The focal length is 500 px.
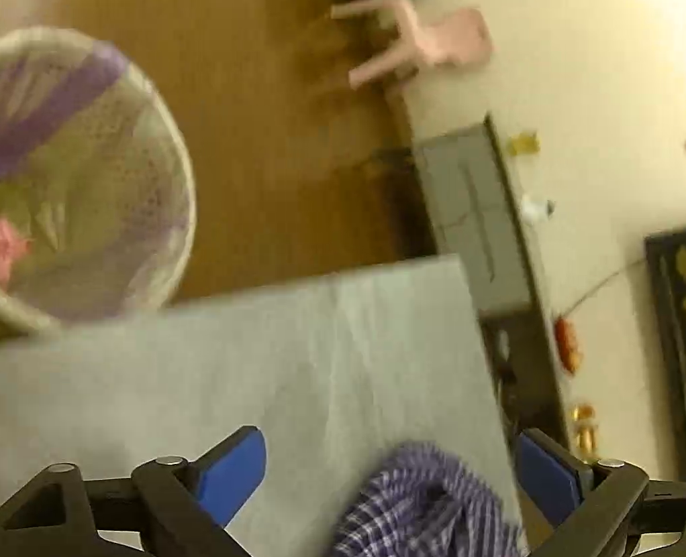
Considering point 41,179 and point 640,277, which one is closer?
point 41,179

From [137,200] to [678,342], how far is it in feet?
5.870

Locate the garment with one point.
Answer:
(425, 516)

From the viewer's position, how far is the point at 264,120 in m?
1.285

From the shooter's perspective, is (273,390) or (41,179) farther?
(41,179)

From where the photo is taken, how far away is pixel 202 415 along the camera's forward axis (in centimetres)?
19.9

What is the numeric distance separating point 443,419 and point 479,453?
0.357ft

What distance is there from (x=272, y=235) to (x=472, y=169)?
0.732 m

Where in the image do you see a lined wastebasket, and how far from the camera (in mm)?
(45, 181), 492 mm

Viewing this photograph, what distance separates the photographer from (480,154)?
1551 millimetres

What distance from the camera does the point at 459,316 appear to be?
0.572m

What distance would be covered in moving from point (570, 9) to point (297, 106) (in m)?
1.173

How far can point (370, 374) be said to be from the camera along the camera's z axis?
1.145 feet

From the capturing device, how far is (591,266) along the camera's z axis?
1723 millimetres

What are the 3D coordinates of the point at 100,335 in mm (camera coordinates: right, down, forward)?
(-87, 18, 163)

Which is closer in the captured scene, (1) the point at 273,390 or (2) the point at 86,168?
(1) the point at 273,390

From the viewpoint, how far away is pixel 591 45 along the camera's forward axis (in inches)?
63.74

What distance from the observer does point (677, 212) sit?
154.9 cm

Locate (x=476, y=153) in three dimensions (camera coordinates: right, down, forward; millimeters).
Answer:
(426, -411, 1554)
